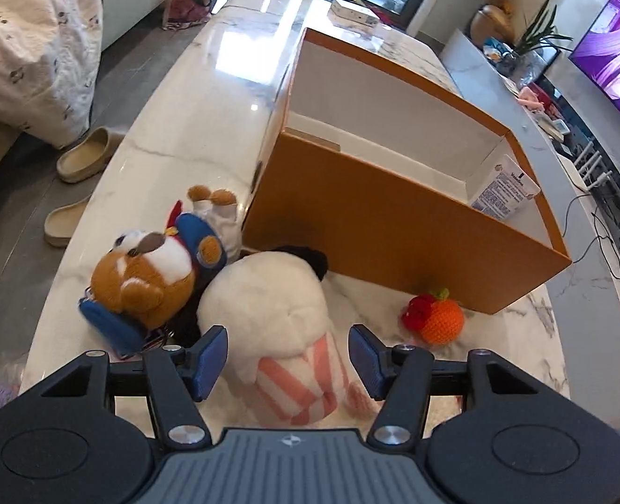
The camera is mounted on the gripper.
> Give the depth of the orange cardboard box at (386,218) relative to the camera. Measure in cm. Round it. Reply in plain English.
In camera coordinates, the orange cardboard box at (386,218) has a depth of 24 centimetres.
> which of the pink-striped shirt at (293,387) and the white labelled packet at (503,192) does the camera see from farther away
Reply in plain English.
In terms of distance to the camera, between the pink-striped shirt at (293,387) and the white labelled packet at (503,192) the larger belongs to the white labelled packet.
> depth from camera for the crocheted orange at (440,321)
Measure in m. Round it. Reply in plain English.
The distance between the lens and the crocheted orange at (440,321) is 0.28 metres.
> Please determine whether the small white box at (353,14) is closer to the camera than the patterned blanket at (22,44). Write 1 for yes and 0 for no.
0
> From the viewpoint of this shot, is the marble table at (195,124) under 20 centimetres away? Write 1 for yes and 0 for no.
0
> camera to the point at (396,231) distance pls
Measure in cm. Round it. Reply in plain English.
The point at (396,231) sits 25 centimetres from the camera.
